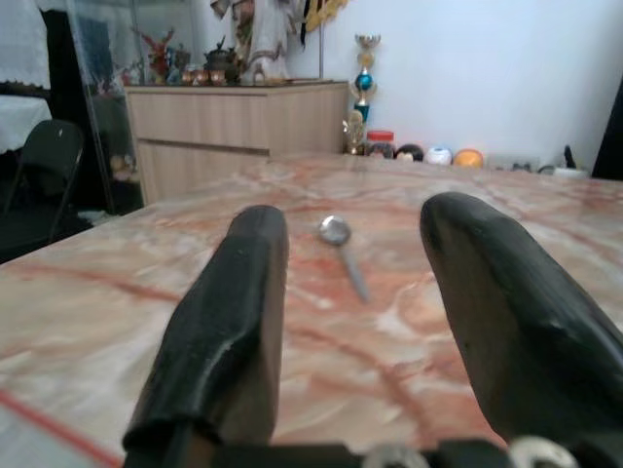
Query: what depth is the spot at pixel (13,383) at
Measure in mm. No need to be exact.
Result: 294 millimeters
Query: What depth does the camera see the spot at pixel (95,256) at? Measure in mm. No need to be exact.
Result: 485 millimeters
Query: Which has the lower depth value, the spot at pixel (53,272) or the spot at pixel (509,246)?
Result: the spot at pixel (509,246)
Query: Tell me which of the spot at pixel (217,409) and the spot at pixel (506,205) is more distant from the lens.
Result: the spot at pixel (506,205)
Query: From the viewpoint of this shot, is the spot at pixel (370,212) under 1000 millimeters away? True or false?
Result: true
